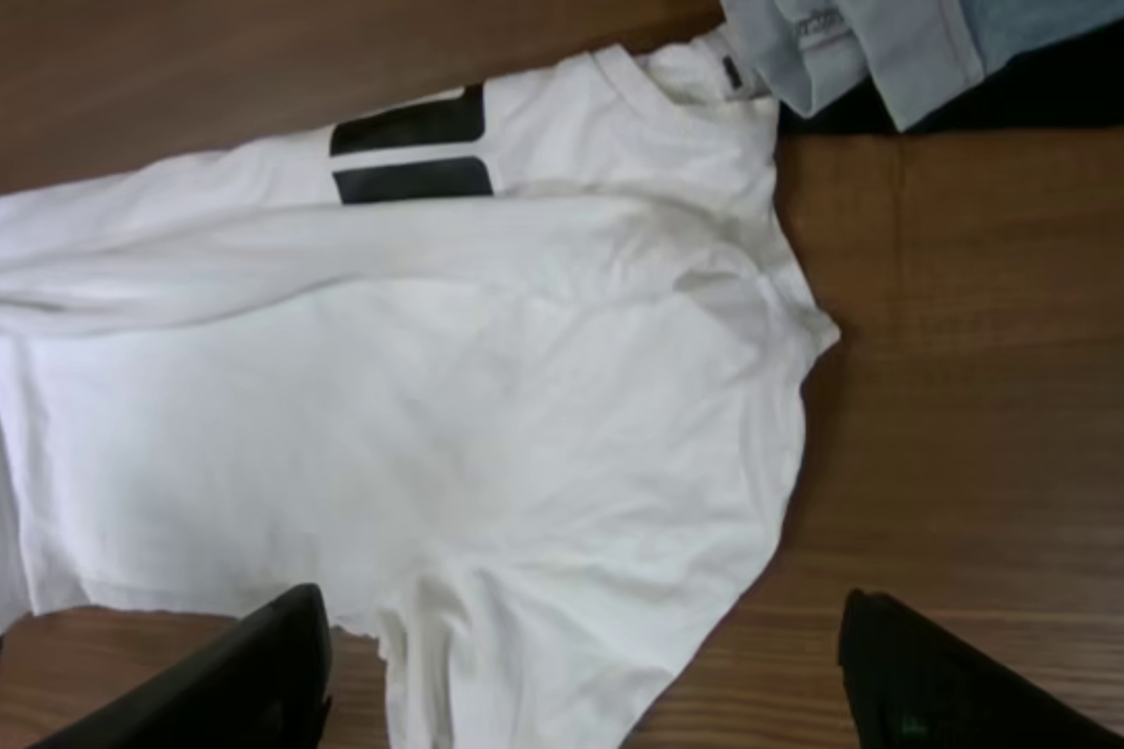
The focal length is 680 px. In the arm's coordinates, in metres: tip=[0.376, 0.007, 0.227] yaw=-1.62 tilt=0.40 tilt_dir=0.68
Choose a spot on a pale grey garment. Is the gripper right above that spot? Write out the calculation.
Pale grey garment: pixel (927, 44)
Where the gripper would land: (735, 386)
Error right in the picture: about 0.066 m
Error up in the picture: about 0.131 m
Picture right, in the arm's axes = (cos(yaw), sin(yaw)) = (cos(-1.62), sin(-1.62)) = (-0.049, -0.999)
Picture up, in the arm's axes = (-sin(yaw), cos(yaw)) = (0.999, -0.049)
Move = error right * picture right + error up * picture up = 0.066 * (-0.049, -0.999) + 0.131 * (0.999, -0.049) = (0.128, -0.072) m
New position = tip + move = (0.376, 0.007) + (0.128, -0.072) = (0.504, -0.065) m
Distance to move = sqrt(0.128^2 + (-0.072)^2) = 0.147 m
Lined up (within 0.02 m)? 0.147 >= 0.02, so no
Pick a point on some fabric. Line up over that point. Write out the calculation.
Fabric: pixel (427, 404)
Where the gripper would land: (735, 386)
Error right in the picture: about -0.168 m
Error up in the picture: about -0.020 m
Picture right, in the arm's axes = (cos(yaw), sin(yaw)) = (cos(-1.62), sin(-1.62)) = (-0.049, -0.999)
Picture up, in the arm's axes = (-sin(yaw), cos(yaw)) = (0.999, -0.049)
Move = error right * picture right + error up * picture up = -0.168 * (-0.049, -0.999) + (-0.020) * (0.999, -0.049) = (-0.012, 0.169) m
New position = tip + move = (0.376, 0.007) + (-0.012, 0.169) = (0.364, 0.176) m
Distance to move = sqrt((-0.012)^2 + 0.169^2) = 0.169 m
Lined up to begin with (within 0.02 m)? 0.169 >= 0.02, so no
